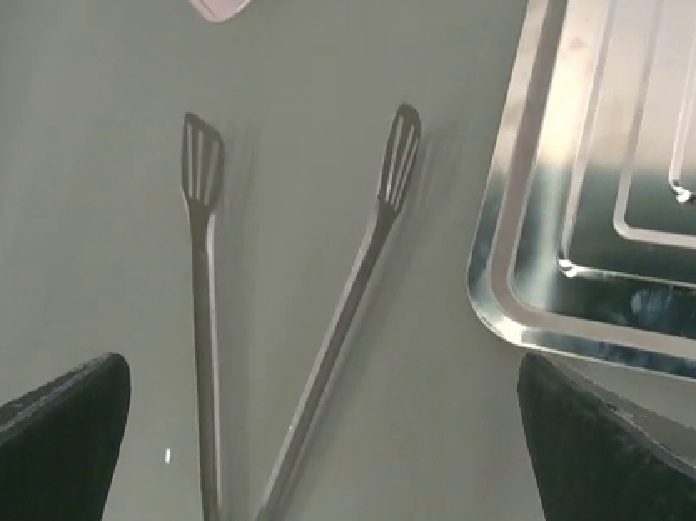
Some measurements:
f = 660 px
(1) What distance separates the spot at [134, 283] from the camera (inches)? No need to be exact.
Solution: 17 in
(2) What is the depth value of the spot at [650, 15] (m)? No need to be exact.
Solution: 0.34 m
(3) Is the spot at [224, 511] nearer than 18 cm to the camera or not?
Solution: no
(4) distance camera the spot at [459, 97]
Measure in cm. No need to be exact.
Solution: 37 cm
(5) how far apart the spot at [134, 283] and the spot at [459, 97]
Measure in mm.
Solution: 234 mm
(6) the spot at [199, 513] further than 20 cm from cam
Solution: yes
